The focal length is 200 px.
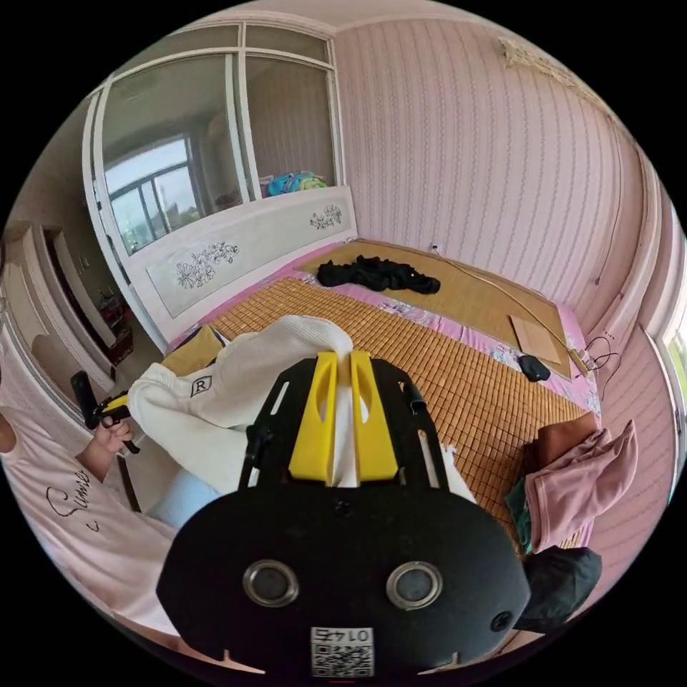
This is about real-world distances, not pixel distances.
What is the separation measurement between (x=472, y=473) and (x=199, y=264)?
168.1cm

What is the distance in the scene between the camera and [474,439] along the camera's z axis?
553 millimetres

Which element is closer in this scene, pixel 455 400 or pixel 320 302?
pixel 455 400

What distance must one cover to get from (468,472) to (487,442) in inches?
5.22

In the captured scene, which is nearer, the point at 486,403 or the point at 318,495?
the point at 318,495

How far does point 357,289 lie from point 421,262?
668 mm

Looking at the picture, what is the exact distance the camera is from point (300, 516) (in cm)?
4.3

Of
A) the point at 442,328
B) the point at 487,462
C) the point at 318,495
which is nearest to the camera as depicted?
the point at 318,495

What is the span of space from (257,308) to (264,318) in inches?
5.00

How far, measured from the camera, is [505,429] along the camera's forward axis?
55.4 centimetres

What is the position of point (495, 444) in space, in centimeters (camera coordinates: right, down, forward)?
(50.9, 31.1, 52.8)

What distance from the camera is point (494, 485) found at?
0.437m

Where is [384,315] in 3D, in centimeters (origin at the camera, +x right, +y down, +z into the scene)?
(19.5, -18.6, 99.0)

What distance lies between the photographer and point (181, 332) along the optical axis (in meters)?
1.045

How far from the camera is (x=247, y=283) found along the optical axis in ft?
4.340

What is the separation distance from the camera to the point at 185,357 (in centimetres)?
74.2

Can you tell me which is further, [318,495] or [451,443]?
[451,443]

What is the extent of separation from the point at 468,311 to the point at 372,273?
0.622 meters

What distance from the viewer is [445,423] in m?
0.603

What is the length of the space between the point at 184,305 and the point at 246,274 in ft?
1.612

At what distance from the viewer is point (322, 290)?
116.8 centimetres

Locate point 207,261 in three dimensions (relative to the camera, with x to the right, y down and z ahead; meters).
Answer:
(-0.883, -0.576, 1.026)

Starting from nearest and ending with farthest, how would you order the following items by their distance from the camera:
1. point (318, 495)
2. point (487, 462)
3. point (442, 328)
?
point (318, 495)
point (487, 462)
point (442, 328)
